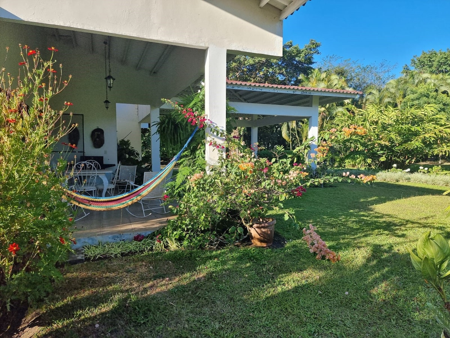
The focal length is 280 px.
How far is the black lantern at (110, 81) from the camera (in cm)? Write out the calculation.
Opposite edges: (109, 74), (109, 90)
Physical size ~ 37.6 cm
Apparent size = 90 - 74 = 16 px
Distance = focal length * physical size / apparent size = 280 * 37.6 / 16 = 658.0 cm
